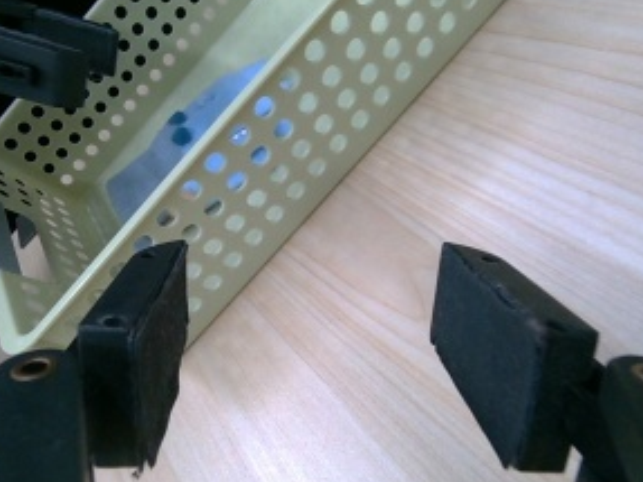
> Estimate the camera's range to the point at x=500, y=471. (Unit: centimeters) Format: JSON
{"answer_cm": 16.7}
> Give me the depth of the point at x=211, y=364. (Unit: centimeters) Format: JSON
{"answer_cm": 24.1}
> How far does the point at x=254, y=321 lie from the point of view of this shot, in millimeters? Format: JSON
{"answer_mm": 241}
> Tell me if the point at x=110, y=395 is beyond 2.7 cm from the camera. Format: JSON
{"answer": true}
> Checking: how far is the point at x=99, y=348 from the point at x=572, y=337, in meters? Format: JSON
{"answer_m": 0.065}
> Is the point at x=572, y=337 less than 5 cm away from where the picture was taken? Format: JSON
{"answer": false}
